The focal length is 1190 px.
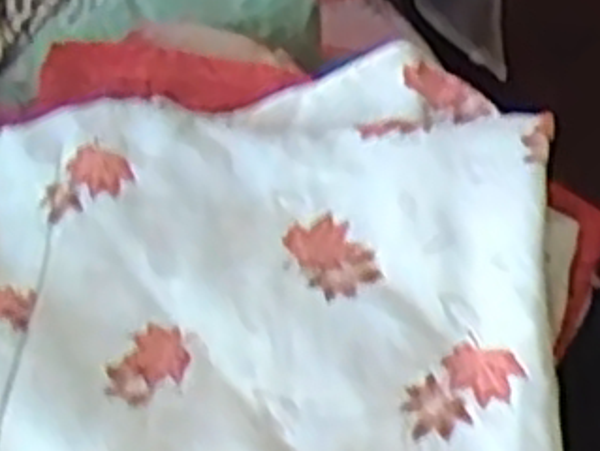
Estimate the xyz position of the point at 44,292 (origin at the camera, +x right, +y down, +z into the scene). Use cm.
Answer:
(-10.1, 2.6, 46.9)

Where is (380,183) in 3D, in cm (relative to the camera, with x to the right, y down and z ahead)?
(3.4, -1.8, 50.8)

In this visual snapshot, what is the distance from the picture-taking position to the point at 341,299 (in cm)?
47.4

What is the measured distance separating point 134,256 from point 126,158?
0.178 ft

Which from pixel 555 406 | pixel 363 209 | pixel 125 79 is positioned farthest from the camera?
pixel 125 79

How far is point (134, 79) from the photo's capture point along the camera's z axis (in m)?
0.603

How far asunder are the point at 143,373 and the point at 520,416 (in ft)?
0.459

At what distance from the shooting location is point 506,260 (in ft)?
1.581

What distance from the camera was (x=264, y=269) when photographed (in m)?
0.484

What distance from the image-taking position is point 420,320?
0.473 meters

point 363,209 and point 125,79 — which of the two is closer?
point 363,209

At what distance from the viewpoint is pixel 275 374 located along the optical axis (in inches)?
17.58

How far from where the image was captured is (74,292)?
0.470 m

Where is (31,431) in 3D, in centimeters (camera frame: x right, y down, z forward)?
(-9.4, 7.2, 41.5)

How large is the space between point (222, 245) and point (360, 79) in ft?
0.419

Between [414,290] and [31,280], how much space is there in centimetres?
15.6

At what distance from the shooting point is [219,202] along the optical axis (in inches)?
20.07

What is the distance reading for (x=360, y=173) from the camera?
0.516 metres

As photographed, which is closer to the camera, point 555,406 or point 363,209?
point 555,406

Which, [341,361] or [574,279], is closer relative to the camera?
[341,361]

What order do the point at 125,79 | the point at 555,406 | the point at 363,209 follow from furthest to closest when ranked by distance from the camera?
the point at 125,79
the point at 363,209
the point at 555,406

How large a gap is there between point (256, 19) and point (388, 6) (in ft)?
0.998

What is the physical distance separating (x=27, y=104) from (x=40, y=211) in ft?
0.484
